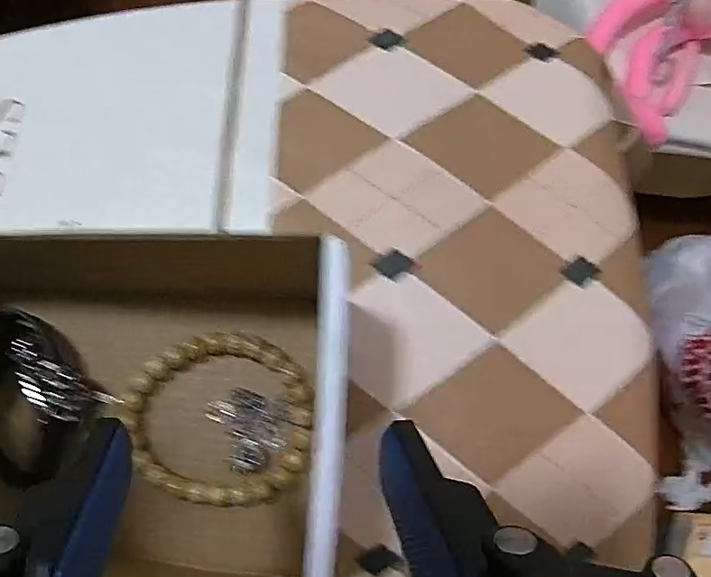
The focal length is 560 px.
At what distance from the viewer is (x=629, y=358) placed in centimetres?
22.2

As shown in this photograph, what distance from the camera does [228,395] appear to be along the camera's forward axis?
216mm

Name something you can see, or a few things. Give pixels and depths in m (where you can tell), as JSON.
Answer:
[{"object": "gold bead bracelet", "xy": [218, 407]}, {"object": "table", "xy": [484, 183], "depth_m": 0.244}, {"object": "open cardboard box", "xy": [329, 398], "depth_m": 0.148}, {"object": "black bracelet", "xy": [16, 398]}]

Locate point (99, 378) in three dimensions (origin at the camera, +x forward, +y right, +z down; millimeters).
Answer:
(217, -108, 39)

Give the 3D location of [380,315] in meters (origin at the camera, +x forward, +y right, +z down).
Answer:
(0.227, 0.010, 0.011)

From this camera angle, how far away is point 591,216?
239 mm

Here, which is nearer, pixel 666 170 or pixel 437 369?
pixel 437 369

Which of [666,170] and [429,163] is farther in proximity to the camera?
[666,170]

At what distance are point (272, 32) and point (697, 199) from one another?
686 millimetres

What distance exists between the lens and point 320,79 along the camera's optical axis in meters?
0.26

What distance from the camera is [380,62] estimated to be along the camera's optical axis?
0.26m

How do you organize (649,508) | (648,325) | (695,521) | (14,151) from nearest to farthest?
(649,508) → (648,325) → (14,151) → (695,521)

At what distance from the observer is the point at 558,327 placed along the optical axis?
22.6 cm

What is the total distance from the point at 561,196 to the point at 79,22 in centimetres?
28.2

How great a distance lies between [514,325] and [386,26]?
0.16 metres

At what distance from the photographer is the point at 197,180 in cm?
24.4

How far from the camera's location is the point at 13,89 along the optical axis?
26.1cm

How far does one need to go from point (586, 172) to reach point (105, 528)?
24.3 centimetres
